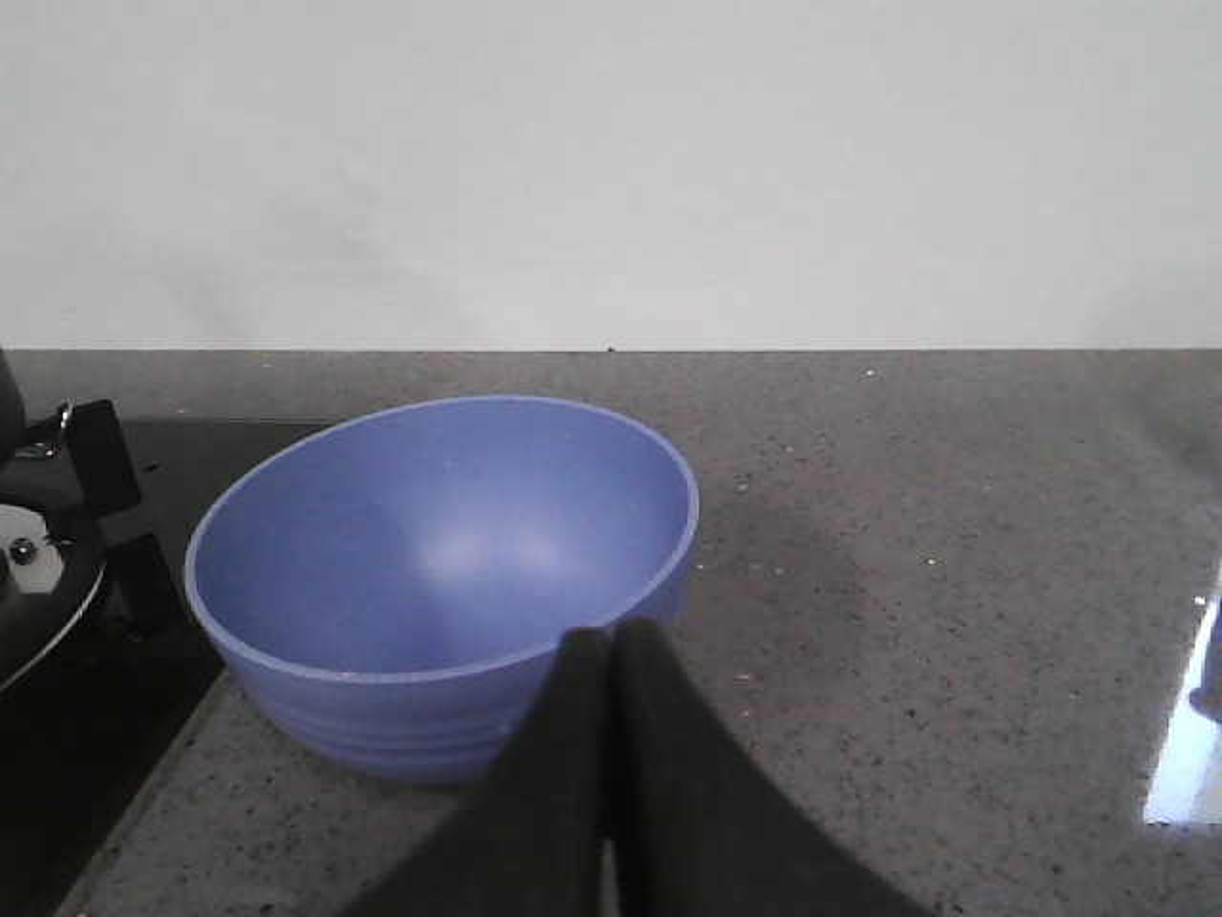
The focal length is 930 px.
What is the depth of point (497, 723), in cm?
22.6
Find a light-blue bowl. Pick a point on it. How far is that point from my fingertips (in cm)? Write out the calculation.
Where the fingertips would meet: pixel (623, 692), depth ~ 11.7 cm
Light-blue bowl: pixel (388, 581), depth ~ 33.2 cm
Forward = object depth - fingertip depth = 33.2 - 11.7 = 21.5 cm
Right of the fingertips ~ -8.2 cm
Down from the fingertips ~ 1.9 cm
Distance = sqrt(forward**2 + right**2 + down**2) = sqrt(21.5**2 + (-8.2)**2 + 1.9**2) = 23.1 cm
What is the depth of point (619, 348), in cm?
57.3
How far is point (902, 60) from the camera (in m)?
0.47
